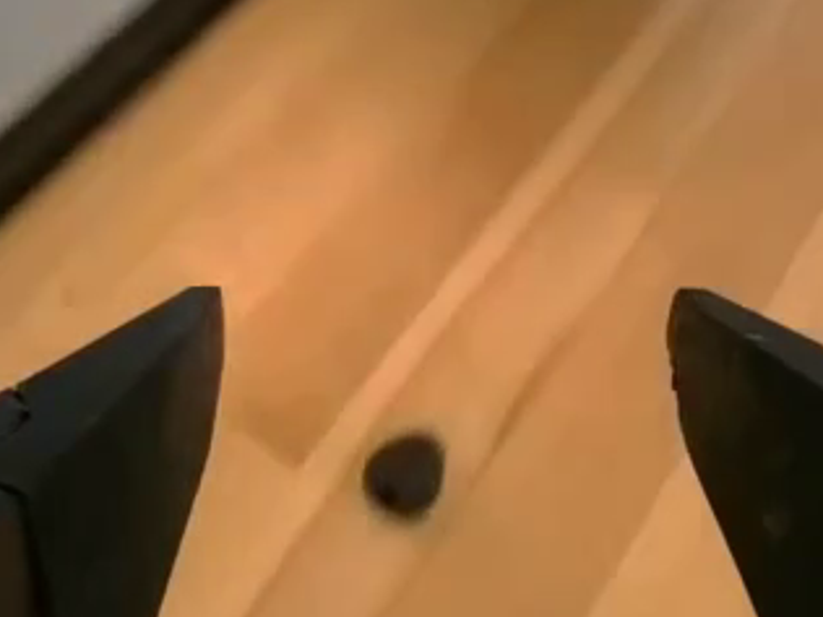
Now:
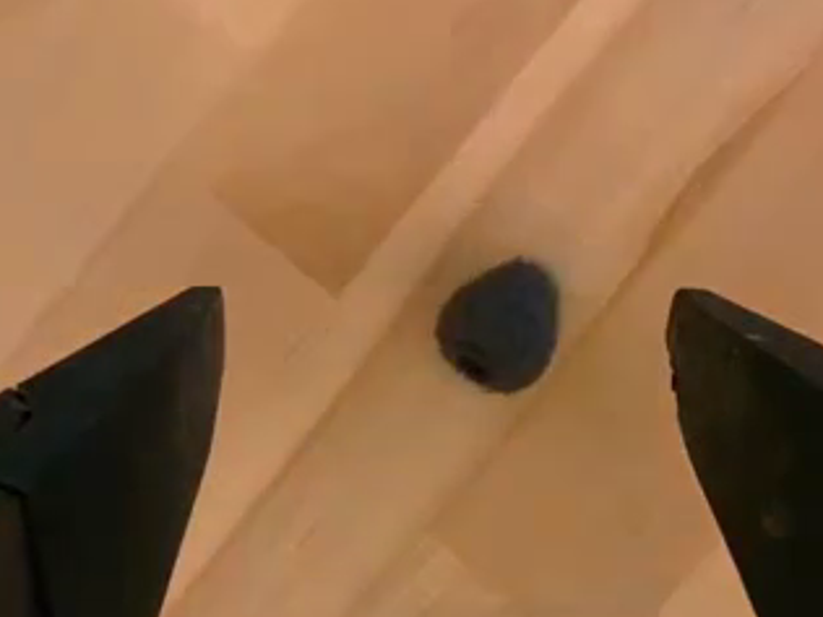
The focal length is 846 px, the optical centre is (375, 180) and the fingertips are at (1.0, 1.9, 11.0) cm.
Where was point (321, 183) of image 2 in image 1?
[287, 394]
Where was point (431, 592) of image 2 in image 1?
out of view
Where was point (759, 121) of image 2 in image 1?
[566, 344]
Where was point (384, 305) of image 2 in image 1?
[328, 477]
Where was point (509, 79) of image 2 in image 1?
[405, 327]
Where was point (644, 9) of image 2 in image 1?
[486, 280]
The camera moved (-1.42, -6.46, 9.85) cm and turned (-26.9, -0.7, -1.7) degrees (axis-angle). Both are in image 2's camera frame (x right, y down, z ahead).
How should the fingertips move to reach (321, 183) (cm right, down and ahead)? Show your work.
Same point in image 1: (287, 394)
Lens distortion: small
Without the rotation = (287, 394) rotated by (26.9, 0.7, 1.7) degrees = (298, -13)
Shift in y = -13 − 183 = -196 px
Pixels from centre = -13 − 180 = -193 px
Depth = (focal length × move down − pixels from centre × move ahead) / shift = (846 × (-6.46) − (-193) × 9.85) / (-196) = (-5465.16 − (-1901.05)) / (-196) = -3564.11 / (-196) = 18.2 cm
Right of the camera = (x − centre x) × depth / focal length = (321 − 375) × 18.2 / 846 = -1.2 cm
Down from the camera = (y − centre y) × depth / focal length = (183 − 180) × 18.2 / 846 = 0.1 cm
From the fingertips = (right, down, depth) − fingertips = (-1.2, 0.1, 18.2) − (1.0, 1.9, 11.0) = (-2.2, -1.8, 7.2) cm
Between the fingers? no
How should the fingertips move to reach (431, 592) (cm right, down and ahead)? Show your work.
Same point in image 1: out of view, so can't triangulate
Estimated depth ≈ 17.9 cm
Right of the camera = (x − centre x) × depth / focal length = (431 − 375) × 17.9 / 846 = 1.2 cm
Down from the camera = (y − centre y) × depth / focal length = (592 − 180) × 17.9 / 846 = 8.7 cm
From the fingertips = (right, down, depth) − fingertips = (1.2, 8.7, 17.9) − (1.0, 1.9, 11.0) = (0.2, 6.8, 6.9) cm
Between the fingers? no
